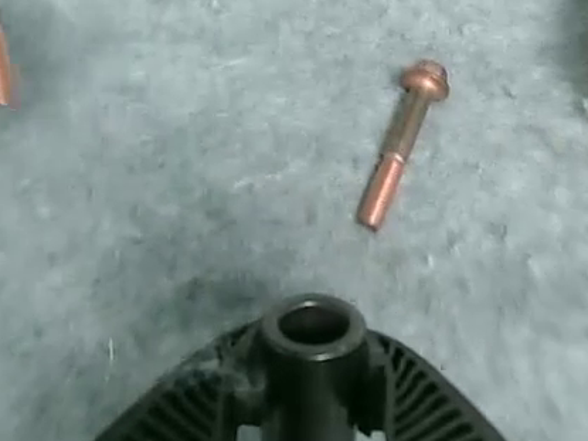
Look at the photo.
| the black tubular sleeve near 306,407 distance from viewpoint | 0.11 meters |
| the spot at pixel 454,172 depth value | 0.26 meters |
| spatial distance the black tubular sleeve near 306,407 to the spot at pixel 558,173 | 0.18 meters |
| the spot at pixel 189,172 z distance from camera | 0.27 meters |
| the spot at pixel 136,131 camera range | 0.29 meters |
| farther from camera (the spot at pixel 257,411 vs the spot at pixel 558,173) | The spot at pixel 558,173 |
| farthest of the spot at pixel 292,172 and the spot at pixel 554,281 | The spot at pixel 292,172 |
